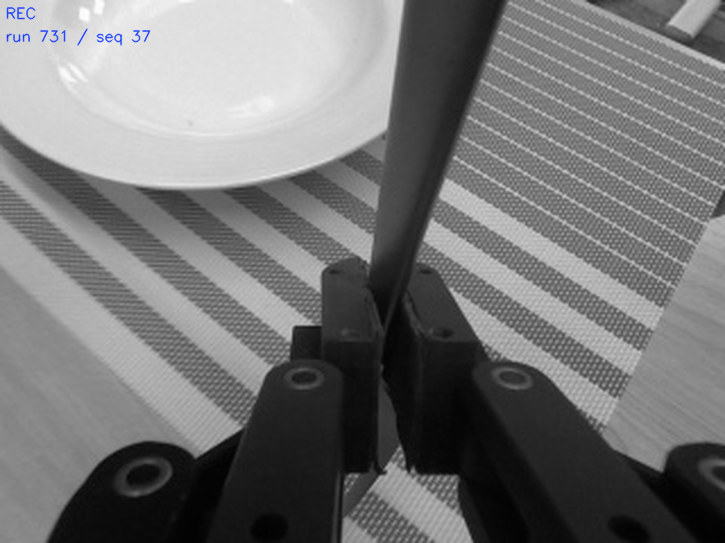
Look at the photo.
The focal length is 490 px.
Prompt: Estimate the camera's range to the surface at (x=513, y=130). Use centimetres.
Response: Around 24cm.

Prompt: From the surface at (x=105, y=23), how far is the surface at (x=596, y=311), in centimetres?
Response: Around 26cm.

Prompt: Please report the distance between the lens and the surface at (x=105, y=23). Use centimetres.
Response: Around 23cm.

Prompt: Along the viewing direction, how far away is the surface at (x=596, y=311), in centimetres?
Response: Around 20cm.

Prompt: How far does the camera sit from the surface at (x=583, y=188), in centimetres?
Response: Around 23cm.

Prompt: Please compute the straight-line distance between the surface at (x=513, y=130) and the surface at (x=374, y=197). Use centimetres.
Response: Around 8cm.

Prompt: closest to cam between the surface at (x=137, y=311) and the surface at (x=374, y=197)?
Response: The surface at (x=137, y=311).

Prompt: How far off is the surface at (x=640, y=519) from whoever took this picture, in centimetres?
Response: Around 5cm.

